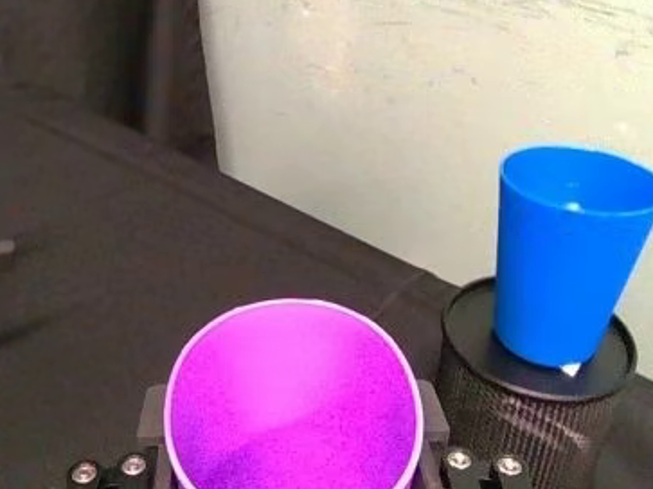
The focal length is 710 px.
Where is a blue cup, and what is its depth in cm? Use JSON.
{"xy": [565, 223], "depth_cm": 26.6}
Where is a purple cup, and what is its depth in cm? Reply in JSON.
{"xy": [294, 412], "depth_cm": 17.2}
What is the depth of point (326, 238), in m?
0.57
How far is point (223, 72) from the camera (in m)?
1.07
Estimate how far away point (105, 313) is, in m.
0.49
